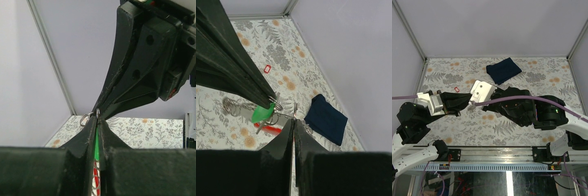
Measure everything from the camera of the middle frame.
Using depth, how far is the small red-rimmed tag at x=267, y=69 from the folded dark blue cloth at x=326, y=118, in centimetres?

35.1 centimetres

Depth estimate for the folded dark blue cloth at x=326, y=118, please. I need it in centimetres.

75.4 centimetres

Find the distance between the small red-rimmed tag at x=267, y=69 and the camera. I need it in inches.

27.9 inches

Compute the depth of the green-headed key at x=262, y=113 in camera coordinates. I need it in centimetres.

13.0 centimetres

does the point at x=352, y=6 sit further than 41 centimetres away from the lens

yes

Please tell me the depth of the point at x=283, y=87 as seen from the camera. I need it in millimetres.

723 millimetres

